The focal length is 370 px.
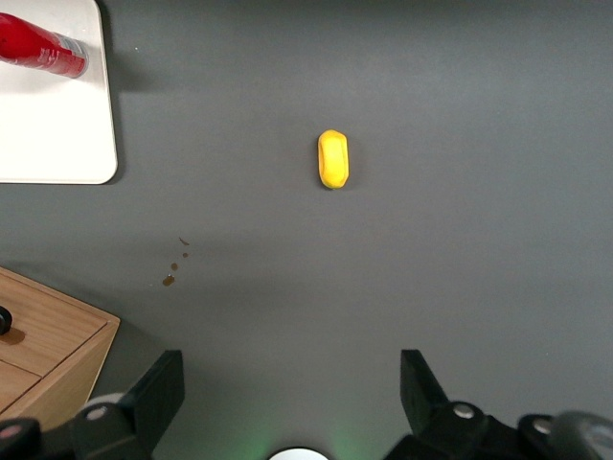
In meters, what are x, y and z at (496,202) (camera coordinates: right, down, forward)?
(0.289, -0.043, 0.572)

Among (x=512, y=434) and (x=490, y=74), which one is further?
(x=490, y=74)

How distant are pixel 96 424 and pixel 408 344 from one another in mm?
602

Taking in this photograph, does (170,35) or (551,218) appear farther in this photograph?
(551,218)

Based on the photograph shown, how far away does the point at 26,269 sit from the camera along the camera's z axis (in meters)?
0.594

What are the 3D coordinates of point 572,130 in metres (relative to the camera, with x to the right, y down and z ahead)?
(0.390, -0.149, 0.546)

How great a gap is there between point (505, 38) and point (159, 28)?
1.586 feet

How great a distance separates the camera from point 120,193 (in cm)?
56.5

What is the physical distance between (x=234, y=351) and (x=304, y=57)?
482 mm

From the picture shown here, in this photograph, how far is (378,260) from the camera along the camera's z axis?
0.594 m

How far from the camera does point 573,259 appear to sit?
59.8 centimetres

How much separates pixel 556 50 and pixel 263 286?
1.821 feet

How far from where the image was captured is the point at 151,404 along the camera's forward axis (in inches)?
4.42

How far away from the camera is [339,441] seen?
26.83 inches

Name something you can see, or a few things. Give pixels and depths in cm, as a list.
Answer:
- bottle (39,50): 43.4 cm

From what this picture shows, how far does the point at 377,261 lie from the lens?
594 mm

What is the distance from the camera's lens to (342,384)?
651 millimetres

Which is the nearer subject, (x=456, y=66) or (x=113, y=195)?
(x=456, y=66)
